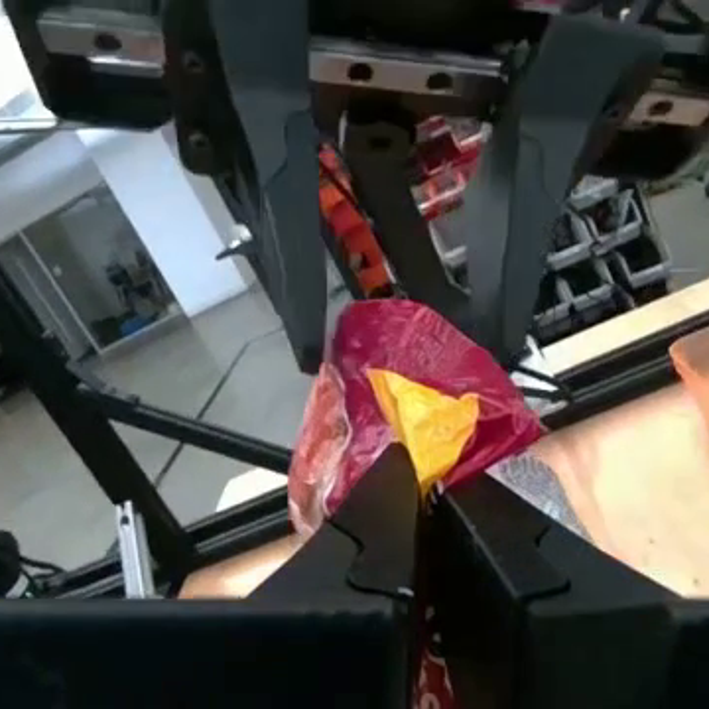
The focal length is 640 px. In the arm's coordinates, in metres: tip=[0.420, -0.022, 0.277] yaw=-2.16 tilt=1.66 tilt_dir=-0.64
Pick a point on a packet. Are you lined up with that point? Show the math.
Packet: pixel (390, 396)
Spot straight below the gripper: (414, 467)
Offset right in the image ≈ 0.002 m
Offset up in the image ≈ -0.003 m
Image right, in the arm's axes = (cos(yaw), sin(yaw)) = (cos(-2.16), sin(-2.16)) = (-0.556, -0.831)
Image up, in the arm's axes = (-sin(yaw), cos(yaw)) = (0.831, -0.556)
Move = offset right × image right + offset up × image up = 0.002 × (-0.556, -0.831) + (-0.003) × (0.831, -0.556) = (-0.004, 0.000) m
New position = tip + move = (0.420, -0.022) + (-0.004, 0.000) = (0.416, -0.022) m
Length of the move = √((-0.004)² + 0.000²) = 0.004 m
Lined up (within 0.02 m)? 0.004 < 0.02, so yes
